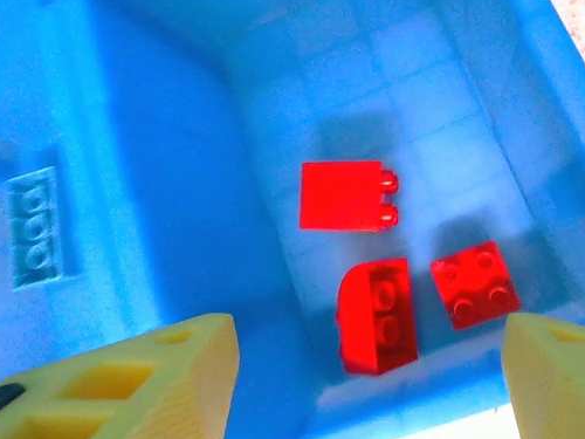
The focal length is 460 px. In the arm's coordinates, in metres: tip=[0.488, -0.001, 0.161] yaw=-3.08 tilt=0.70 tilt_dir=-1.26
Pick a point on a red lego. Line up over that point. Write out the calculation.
Red lego: pixel (473, 279)
Where the gripper would land: (427, 295)
Error right in the image: about 0.023 m
Error up in the image: about 0.008 m
Image right, in the arm's axes = (cos(yaw), sin(yaw)) = (cos(-3.08), sin(-3.08)) = (-0.998, -0.062)
Image up, in the arm's axes = (-sin(yaw), cos(yaw)) = (0.062, -0.998)
Move = error right * image right + error up * image up = 0.023 * (-0.998, -0.062) + 0.008 * (0.062, -0.998) = (-0.022, -0.009) m
Target = tip + move = (0.488, -0.001) + (-0.022, -0.009) = (0.466, -0.010) m
Distance to move = sqrt((-0.022)^2 + (-0.009)^2) = 0.024 m
Lined up already (within 0.02 m)? 0.024 >= 0.02, so no
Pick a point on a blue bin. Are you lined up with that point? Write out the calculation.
Blue bin: pixel (202, 38)
Where the gripper would land: (427, 295)
Error right in the image: about -0.118 m
Error up in the image: about 0.142 m
Image right, in the arm's axes = (cos(yaw), sin(yaw)) = (cos(-3.08), sin(-3.08)) = (-0.998, -0.062)
Image up, in the arm's axes = (-sin(yaw), cos(yaw)) = (0.062, -0.998)
Move = error right * image right + error up * image up = -0.118 * (-0.998, -0.062) + 0.142 * (0.062, -0.998) = (0.127, -0.134) m
Target = tip + move = (0.488, -0.001) + (0.127, -0.134) = (0.615, -0.135) m
Distance to move = sqrt(0.127^2 + (-0.134)^2) = 0.185 m
Lined up (within 0.02 m)? 0.185 >= 0.02, so no
